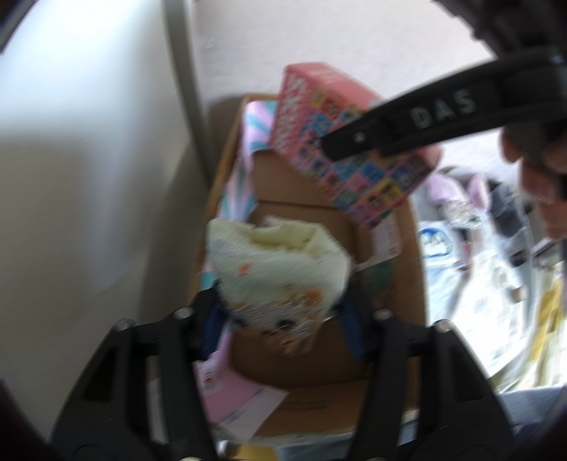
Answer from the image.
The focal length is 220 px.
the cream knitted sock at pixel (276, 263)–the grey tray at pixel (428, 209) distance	305 millimetres
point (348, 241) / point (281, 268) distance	177 millimetres
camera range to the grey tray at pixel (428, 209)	281 millimetres
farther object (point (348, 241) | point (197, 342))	point (348, 241)
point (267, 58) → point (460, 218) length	337 millimetres
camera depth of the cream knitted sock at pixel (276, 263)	83 millimetres
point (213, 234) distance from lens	84 millimetres
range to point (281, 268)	83 millimetres
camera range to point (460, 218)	251 millimetres
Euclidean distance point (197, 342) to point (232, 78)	235 millimetres
